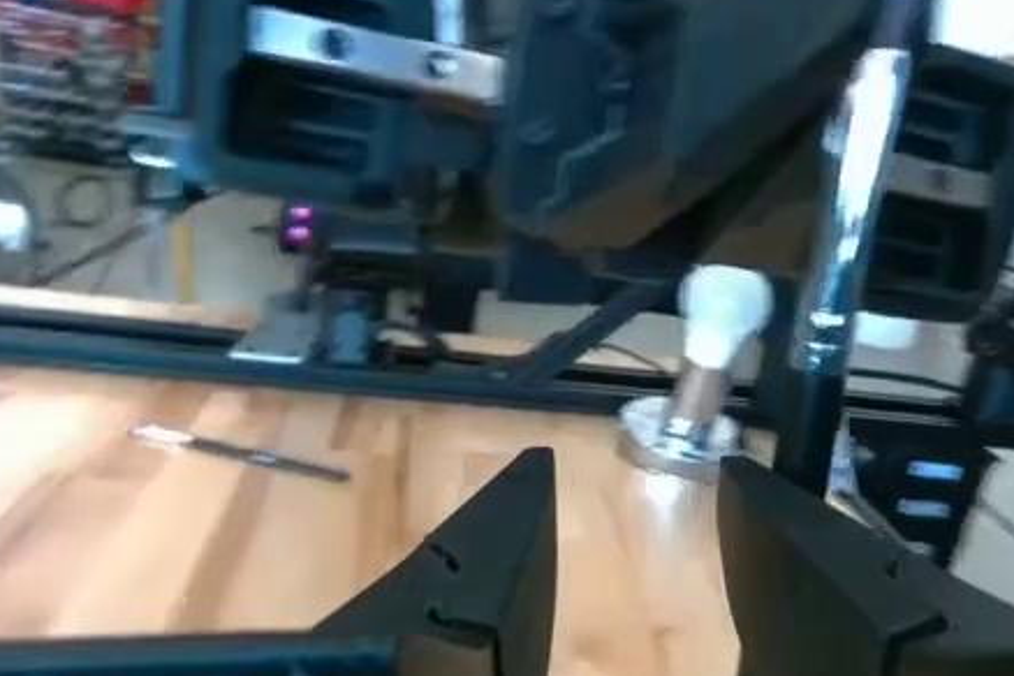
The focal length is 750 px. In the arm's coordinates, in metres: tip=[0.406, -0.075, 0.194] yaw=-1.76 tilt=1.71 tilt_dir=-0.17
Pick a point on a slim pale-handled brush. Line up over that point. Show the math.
Slim pale-handled brush: at (248, 454)
Where the gripper would land: (647, 484)
Error right in the image ≈ -0.190 m
Error up in the image ≈ 0.332 m
Image right, in the arm's axes = (cos(yaw), sin(yaw)) = (cos(-1.76), sin(-1.76)) = (-0.188, -0.982)
Image up, in the arm's axes = (-sin(yaw), cos(yaw)) = (0.982, -0.188)
Move = error right × image right + error up × image up = -0.190 × (-0.188, -0.982) + 0.332 × (0.982, -0.188) = (0.362, 0.124) m
Goal = tip + move = (0.406, -0.075) + (0.362, 0.124) = (0.768, 0.049) m
Distance to move = √(0.362² + 0.124²) = 0.383 m
Lined up already (within 0.02 m)? 0.383 ≥ 0.02, so no
